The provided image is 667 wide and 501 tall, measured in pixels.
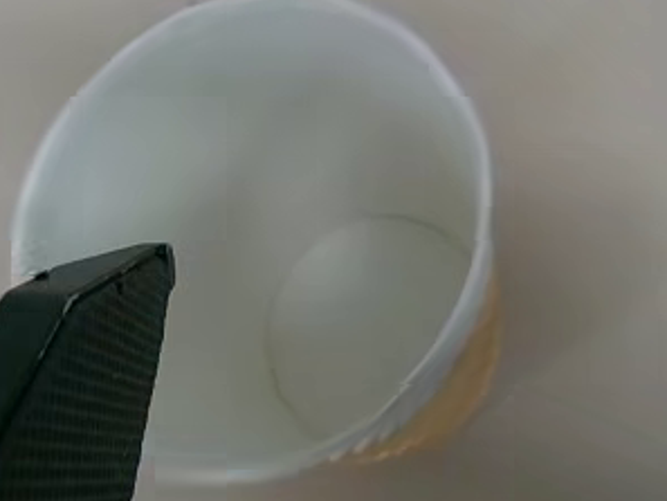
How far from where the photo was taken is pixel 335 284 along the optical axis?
0.685 ft

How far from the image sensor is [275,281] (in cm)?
20.8

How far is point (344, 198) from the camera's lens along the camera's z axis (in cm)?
20.1

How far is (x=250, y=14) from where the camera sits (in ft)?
0.478

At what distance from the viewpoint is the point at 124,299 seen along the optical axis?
90 millimetres

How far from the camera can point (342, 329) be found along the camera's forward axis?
204mm

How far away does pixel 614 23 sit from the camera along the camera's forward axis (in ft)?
0.701
